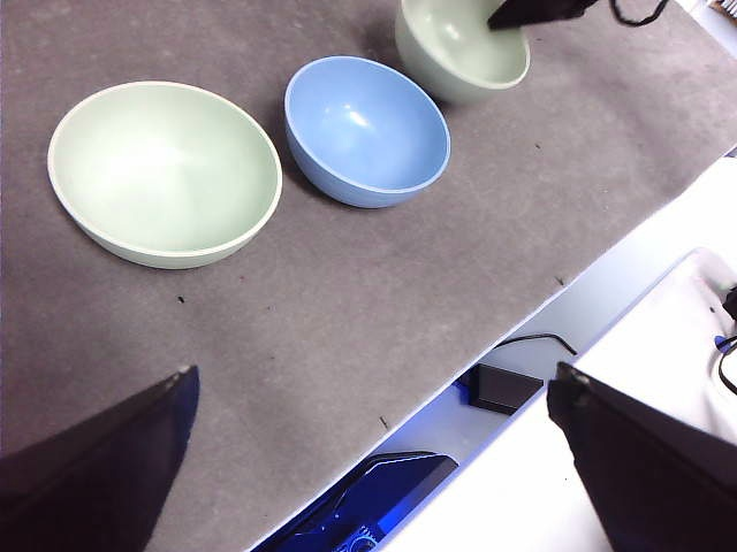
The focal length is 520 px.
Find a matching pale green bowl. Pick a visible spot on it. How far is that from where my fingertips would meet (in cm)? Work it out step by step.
Where the fingertips would meet: at (380, 402), depth ≈ 12.3 cm
Matching pale green bowl: at (162, 173), depth ≈ 38.1 cm
Forward = object depth − fingertip depth = 38.1 − 12.3 = 25.8 cm
Right of the fingertips ≈ -15.6 cm
Down from the fingertips ≈ -10.5 cm
Straight-line distance = √(forward² + right² + down²) = √(25.8² + (-15.6)² + (-10.5)²) = 31.9 cm
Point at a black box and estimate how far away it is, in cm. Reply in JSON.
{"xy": [507, 390], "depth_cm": 131.8}
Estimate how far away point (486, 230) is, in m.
0.48
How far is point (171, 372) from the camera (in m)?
0.33
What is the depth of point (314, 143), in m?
0.44
